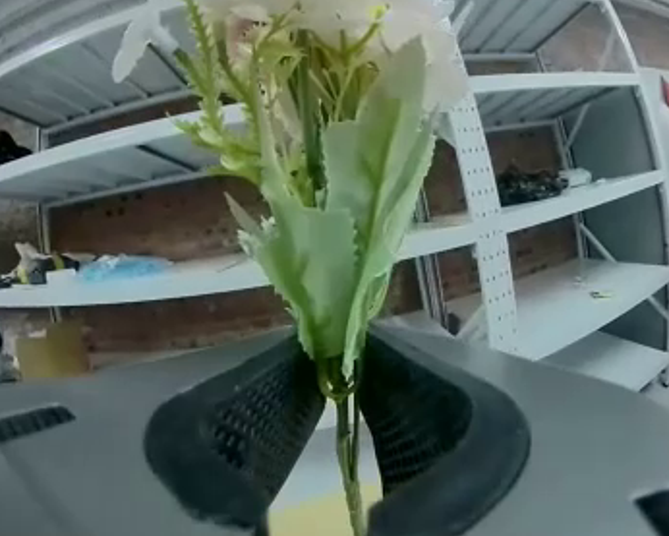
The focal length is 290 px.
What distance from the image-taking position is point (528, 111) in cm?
111.0

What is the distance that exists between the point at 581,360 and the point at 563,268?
49.2 centimetres

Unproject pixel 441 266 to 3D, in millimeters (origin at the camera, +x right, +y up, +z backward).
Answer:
(535, -4, -1433)

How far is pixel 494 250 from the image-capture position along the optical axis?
75.6 cm

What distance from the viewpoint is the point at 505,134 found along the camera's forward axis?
4.340 ft

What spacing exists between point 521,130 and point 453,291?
3.186 feet

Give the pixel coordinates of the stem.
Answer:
[347,453]

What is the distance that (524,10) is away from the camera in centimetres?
79.7

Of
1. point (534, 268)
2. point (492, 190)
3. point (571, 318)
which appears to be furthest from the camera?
point (534, 268)

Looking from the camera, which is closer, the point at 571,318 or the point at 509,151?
the point at 571,318

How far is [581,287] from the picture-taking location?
1.070m

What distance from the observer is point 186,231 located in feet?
4.416

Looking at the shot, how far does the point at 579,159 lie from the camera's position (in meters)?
1.241

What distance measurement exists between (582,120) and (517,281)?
3.073ft

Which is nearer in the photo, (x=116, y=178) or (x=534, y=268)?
(x=116, y=178)

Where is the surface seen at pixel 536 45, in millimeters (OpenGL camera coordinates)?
(1160, 1176, -1108)

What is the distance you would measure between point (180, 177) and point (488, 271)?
131.5 centimetres

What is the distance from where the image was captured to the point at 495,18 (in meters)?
0.864
